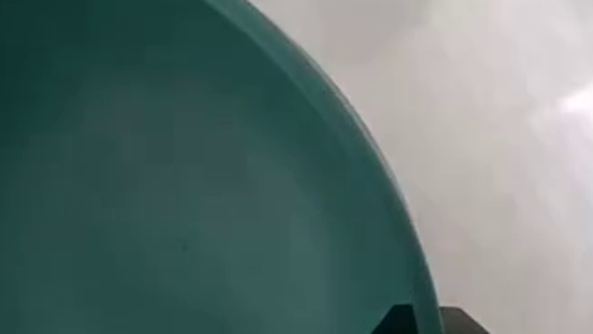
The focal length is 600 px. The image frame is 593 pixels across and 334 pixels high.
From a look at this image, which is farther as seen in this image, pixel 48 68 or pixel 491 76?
pixel 491 76

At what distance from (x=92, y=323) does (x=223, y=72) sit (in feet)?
0.226

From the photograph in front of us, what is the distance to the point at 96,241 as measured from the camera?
141mm

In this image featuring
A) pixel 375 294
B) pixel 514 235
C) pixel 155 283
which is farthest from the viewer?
pixel 514 235

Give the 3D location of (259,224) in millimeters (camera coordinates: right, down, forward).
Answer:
(-8, 13, 129)

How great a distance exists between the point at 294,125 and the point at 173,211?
0.035 m

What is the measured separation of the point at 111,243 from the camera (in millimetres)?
141

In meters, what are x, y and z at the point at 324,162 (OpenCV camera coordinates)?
(0.006, -0.001, 0.121)

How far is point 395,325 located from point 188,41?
0.070 meters

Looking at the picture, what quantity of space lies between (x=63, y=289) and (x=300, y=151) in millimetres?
68

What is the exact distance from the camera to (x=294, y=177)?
12.4 centimetres

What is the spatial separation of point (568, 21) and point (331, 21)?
0.155 m

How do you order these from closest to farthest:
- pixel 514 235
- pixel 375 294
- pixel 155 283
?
pixel 375 294
pixel 155 283
pixel 514 235

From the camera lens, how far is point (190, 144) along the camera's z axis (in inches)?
5.14

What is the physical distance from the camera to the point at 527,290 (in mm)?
344

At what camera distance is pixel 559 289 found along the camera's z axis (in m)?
0.337

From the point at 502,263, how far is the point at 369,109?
133mm

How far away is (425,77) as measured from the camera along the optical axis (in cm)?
38.7

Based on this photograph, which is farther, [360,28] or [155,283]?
[360,28]

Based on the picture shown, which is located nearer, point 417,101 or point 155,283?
point 155,283

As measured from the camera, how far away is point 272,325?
13.0 cm

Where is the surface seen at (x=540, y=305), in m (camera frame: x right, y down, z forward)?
(0.148, 0.084, 0.340)

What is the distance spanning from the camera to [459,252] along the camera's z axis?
36.3 centimetres
